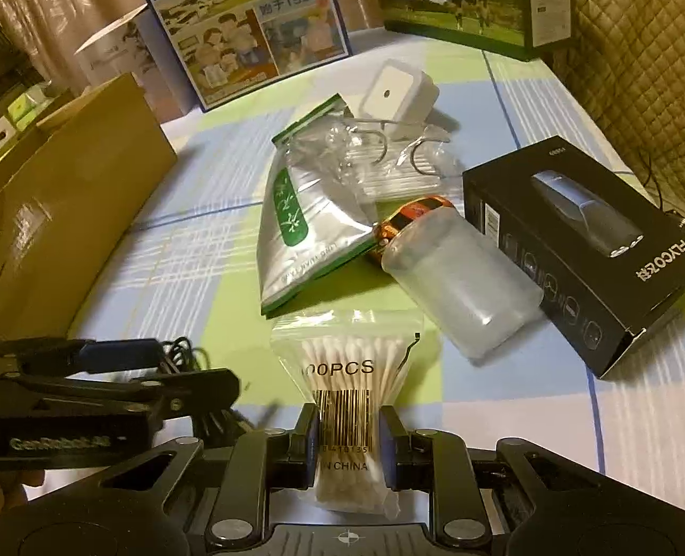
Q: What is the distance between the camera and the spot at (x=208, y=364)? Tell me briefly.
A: 22.6 cm or so.
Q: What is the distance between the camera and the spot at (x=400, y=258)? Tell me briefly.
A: 20.6 cm or so.
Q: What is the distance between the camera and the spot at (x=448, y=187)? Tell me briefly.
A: 26.4 cm or so.
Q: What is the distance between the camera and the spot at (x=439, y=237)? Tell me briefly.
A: 20.2 cm or so.
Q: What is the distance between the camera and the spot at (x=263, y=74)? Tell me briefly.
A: 48.6 cm or so.
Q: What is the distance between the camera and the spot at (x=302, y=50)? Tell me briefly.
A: 47.5 cm or so.
